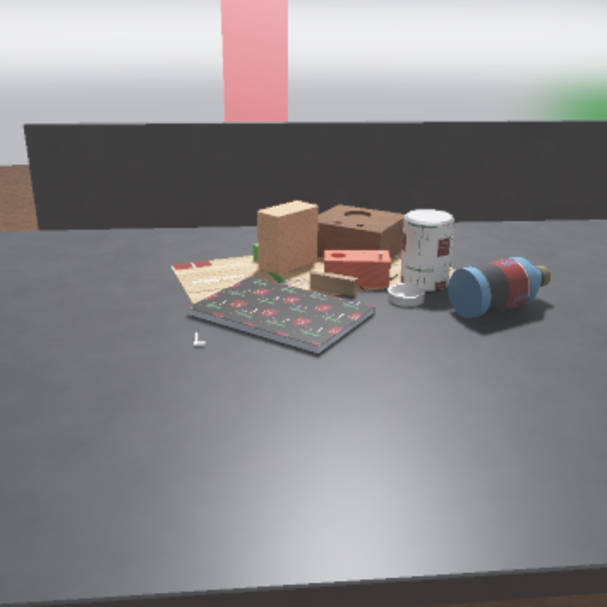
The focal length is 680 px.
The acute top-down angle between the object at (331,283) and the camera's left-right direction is 26°.
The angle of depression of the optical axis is 23°.
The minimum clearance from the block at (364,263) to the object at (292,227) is 5 cm.
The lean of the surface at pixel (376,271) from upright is 0°.
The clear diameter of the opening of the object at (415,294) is 5 cm.
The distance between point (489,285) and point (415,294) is 13 cm.
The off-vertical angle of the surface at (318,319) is 90°.
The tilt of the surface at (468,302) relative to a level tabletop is 90°.
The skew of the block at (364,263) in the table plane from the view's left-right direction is 2°.
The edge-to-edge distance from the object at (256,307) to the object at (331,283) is 3 cm.
